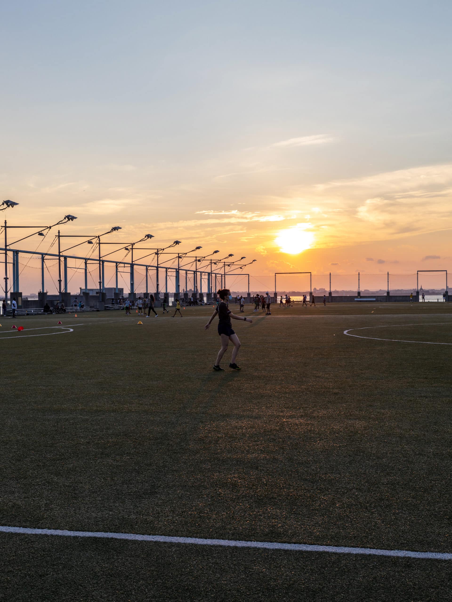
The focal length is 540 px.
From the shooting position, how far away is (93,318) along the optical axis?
42.0 m

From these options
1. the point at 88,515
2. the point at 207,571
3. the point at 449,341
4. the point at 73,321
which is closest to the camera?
the point at 207,571

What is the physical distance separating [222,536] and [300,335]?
17.9 metres

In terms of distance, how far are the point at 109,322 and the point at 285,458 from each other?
3158 centimetres

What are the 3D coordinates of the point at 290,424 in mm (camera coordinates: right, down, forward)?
(870, 1668, 7246)

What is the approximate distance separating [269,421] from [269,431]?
1.65 feet

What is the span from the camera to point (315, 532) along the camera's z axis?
4008 mm

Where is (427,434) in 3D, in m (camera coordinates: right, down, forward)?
(2.48, 1.65, 6.64)

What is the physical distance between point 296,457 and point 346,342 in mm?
12637

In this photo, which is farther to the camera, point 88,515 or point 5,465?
point 5,465

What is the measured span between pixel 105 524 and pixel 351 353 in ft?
38.5

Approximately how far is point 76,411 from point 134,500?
3.72 metres

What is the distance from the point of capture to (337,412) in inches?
310

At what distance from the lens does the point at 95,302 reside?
67312 millimetres

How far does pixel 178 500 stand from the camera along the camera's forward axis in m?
4.65

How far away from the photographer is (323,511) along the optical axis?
14.4 feet

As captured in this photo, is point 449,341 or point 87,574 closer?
point 87,574

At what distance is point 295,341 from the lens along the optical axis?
61.8 feet

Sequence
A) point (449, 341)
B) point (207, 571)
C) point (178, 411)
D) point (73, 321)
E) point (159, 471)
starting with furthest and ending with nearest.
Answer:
point (73, 321)
point (449, 341)
point (178, 411)
point (159, 471)
point (207, 571)

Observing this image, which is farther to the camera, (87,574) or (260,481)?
(260,481)

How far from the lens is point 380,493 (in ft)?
15.6

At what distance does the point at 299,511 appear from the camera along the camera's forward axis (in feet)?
14.4

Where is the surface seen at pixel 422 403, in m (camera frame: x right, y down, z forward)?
(3.06, 1.60, 8.38)
